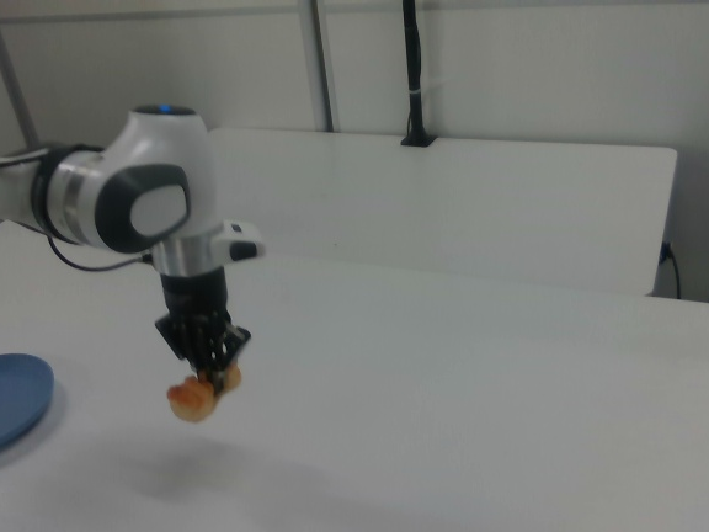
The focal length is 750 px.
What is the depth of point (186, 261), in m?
0.83
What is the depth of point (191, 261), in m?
0.83
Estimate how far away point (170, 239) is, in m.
0.82
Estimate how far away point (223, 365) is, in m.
0.91
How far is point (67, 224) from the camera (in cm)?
74.6
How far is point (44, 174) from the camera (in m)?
0.76
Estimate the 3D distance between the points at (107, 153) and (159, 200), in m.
0.07
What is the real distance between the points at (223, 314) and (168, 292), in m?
0.07
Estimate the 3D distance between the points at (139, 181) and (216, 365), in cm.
28.4
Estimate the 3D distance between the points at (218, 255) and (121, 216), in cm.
14.8
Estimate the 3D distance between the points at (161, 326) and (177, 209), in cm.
21.8
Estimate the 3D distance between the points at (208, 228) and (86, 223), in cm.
14.5
